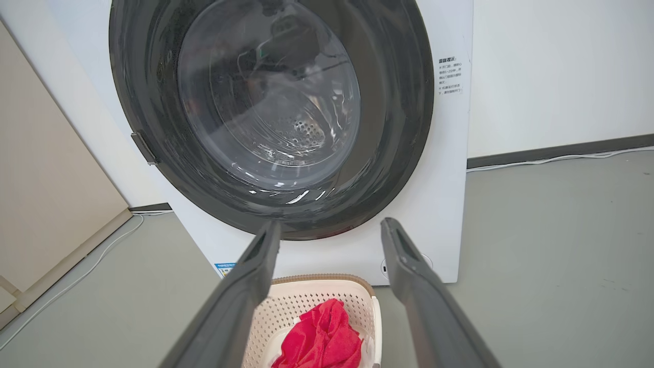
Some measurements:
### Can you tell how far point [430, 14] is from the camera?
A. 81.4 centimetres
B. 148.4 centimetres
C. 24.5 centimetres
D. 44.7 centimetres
C

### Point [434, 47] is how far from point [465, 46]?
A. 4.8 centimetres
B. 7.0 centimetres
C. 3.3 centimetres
C

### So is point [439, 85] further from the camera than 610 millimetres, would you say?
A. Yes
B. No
B

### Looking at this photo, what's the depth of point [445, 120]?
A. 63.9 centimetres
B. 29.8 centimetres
B

